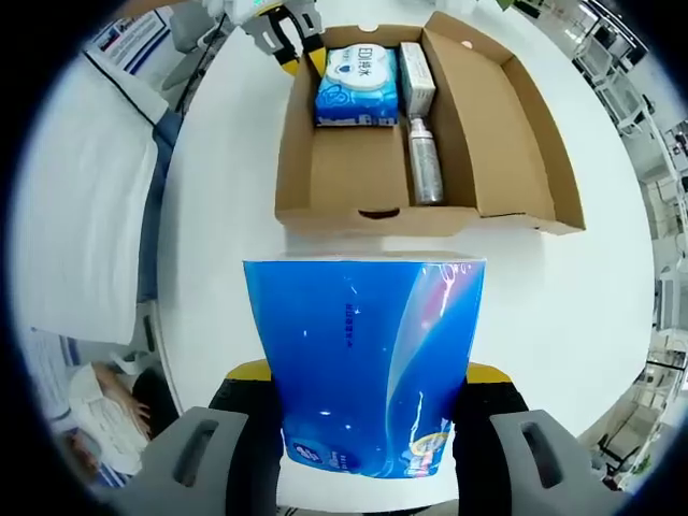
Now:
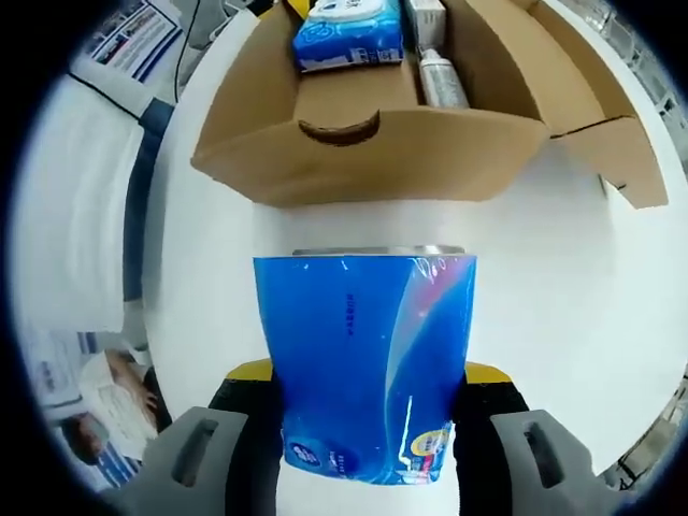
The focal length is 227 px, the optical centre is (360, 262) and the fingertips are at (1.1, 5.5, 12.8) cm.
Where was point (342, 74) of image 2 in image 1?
[348, 132]
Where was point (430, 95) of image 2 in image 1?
[415, 166]
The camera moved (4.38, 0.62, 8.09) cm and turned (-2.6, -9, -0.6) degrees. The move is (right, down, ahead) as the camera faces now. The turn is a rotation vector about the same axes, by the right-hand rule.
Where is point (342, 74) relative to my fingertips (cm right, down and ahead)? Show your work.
In image 1: (348, 132)
Lens distortion: too large to triangulate
Depth by eye ≈ 16.2 cm
Right of the camera ≈ -1.7 cm
Down from the camera ≈ -18.0 cm
From the fingertips = (right, down, depth) − fingertips = (-1.7, -18.0, 16.2) − (1.1, 5.5, 12.8) = (-2.8, -23.5, 3.4) cm
Between the fingers? no
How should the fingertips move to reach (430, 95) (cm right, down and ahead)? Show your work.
In image 1: (415, 166)
Lens distortion: too large to triangulate
Depth by eye ≈ 12.2 cm
Right of the camera ≈ 4.9 cm
Down from the camera ≈ -11.6 cm
From the fingertips = (right, down, depth) − fingertips = (4.9, -11.6, 12.2) − (1.1, 5.5, 12.8) = (3.8, -17.1, -0.6) cm
Between the fingers? no
